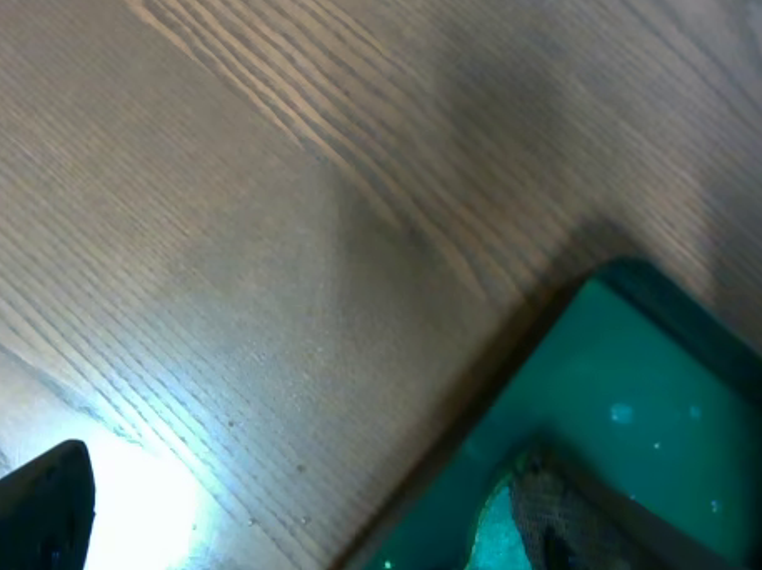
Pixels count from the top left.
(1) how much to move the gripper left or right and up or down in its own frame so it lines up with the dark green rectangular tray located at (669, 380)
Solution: right: 0.207 meters, down: 0.113 meters
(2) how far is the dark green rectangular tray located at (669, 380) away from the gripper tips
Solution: 0.295 meters
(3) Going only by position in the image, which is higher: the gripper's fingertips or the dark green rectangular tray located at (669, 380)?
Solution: the dark green rectangular tray located at (669, 380)
